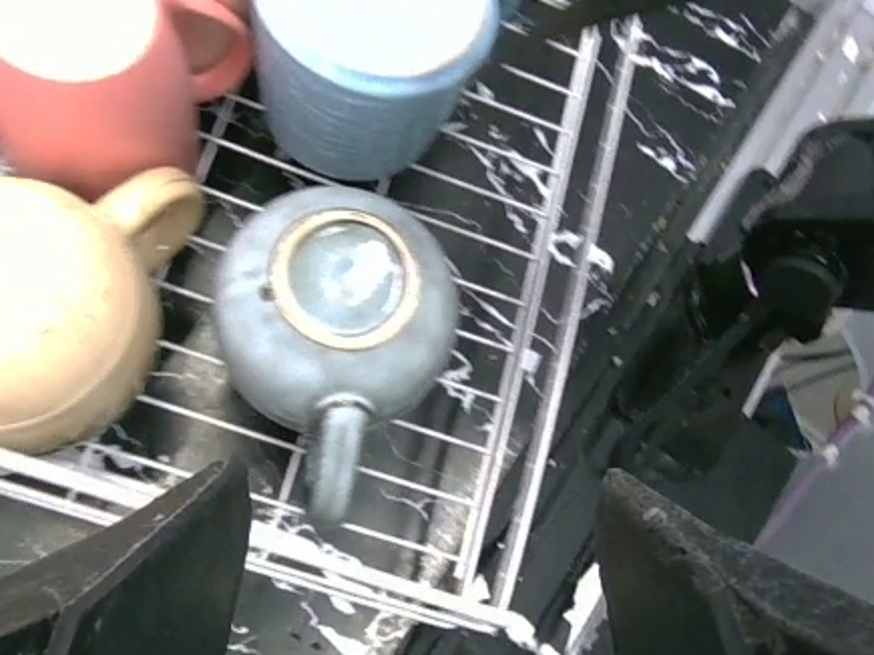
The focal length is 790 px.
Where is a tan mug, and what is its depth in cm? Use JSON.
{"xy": [3, 310], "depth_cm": 25.0}
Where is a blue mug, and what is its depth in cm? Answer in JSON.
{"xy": [372, 37], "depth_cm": 31.0}
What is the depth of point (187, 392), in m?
0.389
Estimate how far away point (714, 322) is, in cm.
44.2
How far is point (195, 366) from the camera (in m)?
0.393
